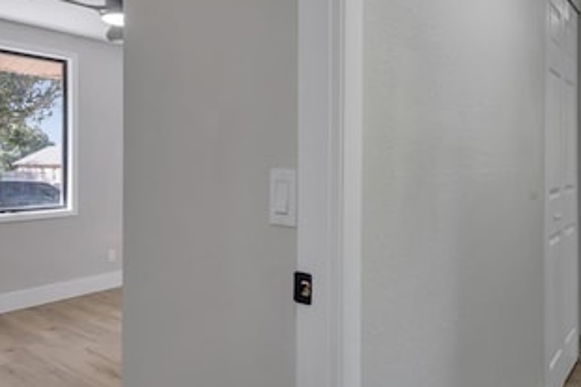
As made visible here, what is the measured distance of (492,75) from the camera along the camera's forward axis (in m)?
1.84

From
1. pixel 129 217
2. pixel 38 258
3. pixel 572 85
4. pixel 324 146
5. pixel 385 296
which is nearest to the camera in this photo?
pixel 324 146

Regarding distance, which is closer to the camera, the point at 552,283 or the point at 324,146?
the point at 324,146

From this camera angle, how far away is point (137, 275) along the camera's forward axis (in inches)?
58.8

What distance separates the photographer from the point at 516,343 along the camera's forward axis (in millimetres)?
2159

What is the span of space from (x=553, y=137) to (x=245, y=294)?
6.71ft

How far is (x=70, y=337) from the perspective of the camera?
402 centimetres

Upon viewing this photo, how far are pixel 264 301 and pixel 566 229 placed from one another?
243 cm

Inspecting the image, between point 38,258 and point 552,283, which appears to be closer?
point 552,283

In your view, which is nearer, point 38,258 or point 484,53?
point 484,53

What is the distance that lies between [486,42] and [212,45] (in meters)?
0.97

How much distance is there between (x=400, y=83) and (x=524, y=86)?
115cm

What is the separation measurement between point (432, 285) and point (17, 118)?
430cm

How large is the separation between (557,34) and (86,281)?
14.3 feet

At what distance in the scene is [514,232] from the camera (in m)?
2.10

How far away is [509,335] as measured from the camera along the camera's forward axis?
81.4 inches

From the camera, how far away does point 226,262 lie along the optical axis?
1.29m

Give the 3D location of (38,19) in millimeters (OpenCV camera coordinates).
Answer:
(-2047, -1421, 4462)

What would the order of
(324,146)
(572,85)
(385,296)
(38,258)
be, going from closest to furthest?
(324,146) < (385,296) < (572,85) < (38,258)

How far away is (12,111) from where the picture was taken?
467 cm

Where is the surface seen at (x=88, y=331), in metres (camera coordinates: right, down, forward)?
(-1.46, 0.99, 4.16)

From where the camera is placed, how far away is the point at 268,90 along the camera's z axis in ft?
3.90

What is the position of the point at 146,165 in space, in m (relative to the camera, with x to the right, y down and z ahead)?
(-0.37, -0.08, 1.45)
